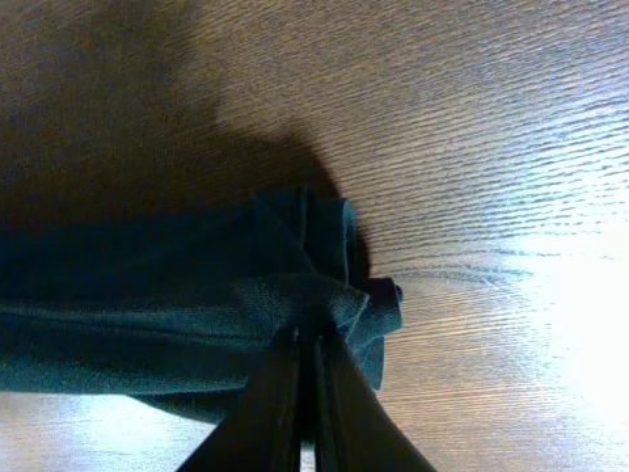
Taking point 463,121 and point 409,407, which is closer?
point 463,121

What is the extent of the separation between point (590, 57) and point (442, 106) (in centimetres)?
5.0

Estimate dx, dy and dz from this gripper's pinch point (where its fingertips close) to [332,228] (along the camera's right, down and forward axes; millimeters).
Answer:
(9, -37, 70)

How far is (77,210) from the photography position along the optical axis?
0.695 feet

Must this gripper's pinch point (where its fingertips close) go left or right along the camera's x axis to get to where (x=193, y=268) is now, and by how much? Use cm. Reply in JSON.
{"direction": "left", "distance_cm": 5.2}

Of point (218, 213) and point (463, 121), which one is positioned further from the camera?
point (218, 213)

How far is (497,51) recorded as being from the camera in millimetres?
148

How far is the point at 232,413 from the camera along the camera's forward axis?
0.212 feet

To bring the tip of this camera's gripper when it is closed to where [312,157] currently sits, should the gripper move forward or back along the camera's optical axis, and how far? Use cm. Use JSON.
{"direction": "forward", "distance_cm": 8.3}

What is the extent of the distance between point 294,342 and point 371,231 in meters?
0.11

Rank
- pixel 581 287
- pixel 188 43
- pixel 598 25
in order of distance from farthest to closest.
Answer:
pixel 581 287 → pixel 188 43 → pixel 598 25

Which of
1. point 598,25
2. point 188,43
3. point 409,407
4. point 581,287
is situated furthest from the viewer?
point 409,407

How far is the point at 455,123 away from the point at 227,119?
3.58 inches

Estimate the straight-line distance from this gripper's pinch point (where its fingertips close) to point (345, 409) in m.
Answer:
0.03

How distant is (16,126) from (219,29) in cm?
11.2

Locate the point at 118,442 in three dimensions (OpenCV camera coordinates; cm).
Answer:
(-14.9, 15.7, 31.8)

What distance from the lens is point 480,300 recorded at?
0.20 meters

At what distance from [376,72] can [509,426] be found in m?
0.20

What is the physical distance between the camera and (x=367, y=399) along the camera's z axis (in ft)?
0.23

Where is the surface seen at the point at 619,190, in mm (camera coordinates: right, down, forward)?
(117, -17, 165)

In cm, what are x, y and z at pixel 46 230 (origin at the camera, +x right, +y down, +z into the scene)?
(-14.1, -0.3, 22.0)

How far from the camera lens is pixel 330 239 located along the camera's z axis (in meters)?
0.17

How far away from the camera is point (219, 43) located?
0.16m

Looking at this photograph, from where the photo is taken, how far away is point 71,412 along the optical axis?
308 millimetres

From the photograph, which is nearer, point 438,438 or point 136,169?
point 136,169

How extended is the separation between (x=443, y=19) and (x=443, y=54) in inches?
0.45

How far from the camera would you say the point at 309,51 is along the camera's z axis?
157mm
